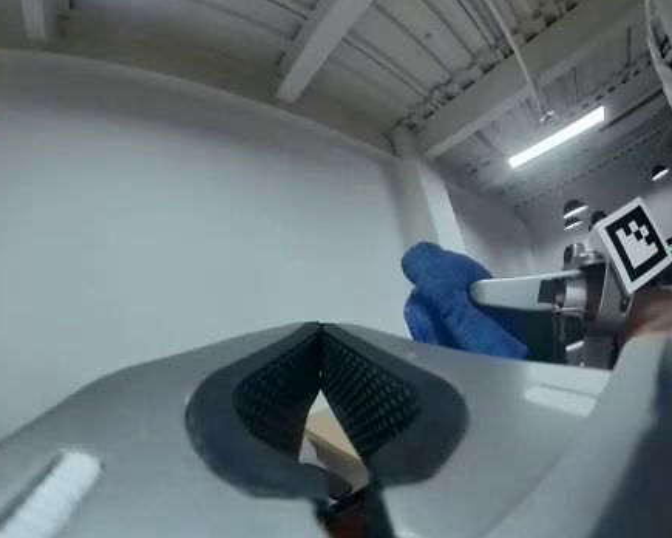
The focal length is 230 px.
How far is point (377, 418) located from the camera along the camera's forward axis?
8.4cm

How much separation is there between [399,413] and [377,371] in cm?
1.5

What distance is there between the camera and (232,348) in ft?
0.27

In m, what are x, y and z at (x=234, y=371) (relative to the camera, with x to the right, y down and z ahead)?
(-0.032, 0.034, 0.071)

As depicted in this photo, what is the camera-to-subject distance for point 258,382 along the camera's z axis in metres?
0.08

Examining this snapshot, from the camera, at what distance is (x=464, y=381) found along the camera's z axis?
0.07m

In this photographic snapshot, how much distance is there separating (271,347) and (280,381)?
1.4cm

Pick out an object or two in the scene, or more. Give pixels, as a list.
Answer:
- blue cloth [450, 300]

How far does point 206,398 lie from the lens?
0.06 metres

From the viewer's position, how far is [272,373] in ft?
0.27

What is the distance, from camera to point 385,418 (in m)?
0.08

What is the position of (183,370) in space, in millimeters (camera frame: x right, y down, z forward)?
(-48, 35, 66)

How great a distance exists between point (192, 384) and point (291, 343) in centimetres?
4.2

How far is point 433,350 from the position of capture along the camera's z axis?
8.9cm
